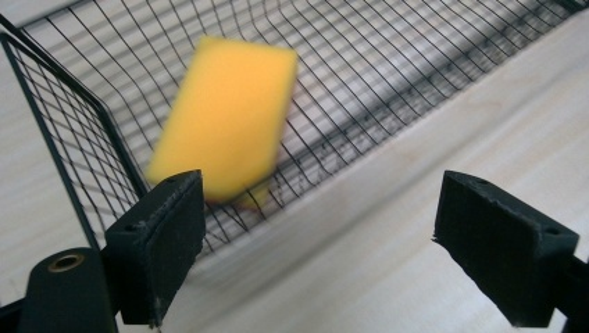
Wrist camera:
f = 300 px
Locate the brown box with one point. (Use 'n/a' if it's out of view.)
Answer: n/a
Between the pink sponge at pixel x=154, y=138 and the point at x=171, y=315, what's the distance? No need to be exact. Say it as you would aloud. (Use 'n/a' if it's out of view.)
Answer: n/a
Between the point at x=225, y=125 and the point at x=10, y=244, what's the distance? No need to be exact. Say it as you would aloud.
Answer: sixteen centimetres
Please tell me the depth of the sponge as seen from the camera. No need to be exact. Say it as you would aloud. (Use 'n/a' if it's out of view.)
Answer: eighteen centimetres
